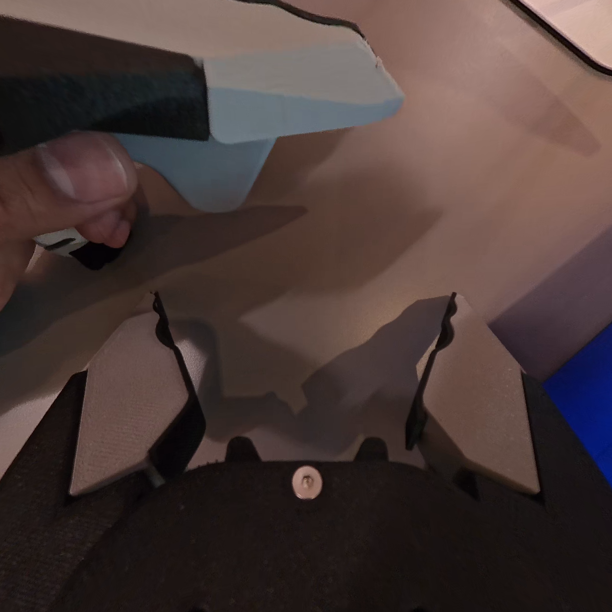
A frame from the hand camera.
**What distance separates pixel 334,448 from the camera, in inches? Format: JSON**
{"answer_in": 5.0}

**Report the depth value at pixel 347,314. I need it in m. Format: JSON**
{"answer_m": 0.139}

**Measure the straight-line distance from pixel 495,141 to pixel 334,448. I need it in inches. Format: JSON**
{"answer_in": 7.9}

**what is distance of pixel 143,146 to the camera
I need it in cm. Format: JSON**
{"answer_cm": 6.8}

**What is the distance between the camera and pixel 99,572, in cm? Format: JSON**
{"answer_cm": 3.9}

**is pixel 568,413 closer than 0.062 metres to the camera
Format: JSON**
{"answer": false}

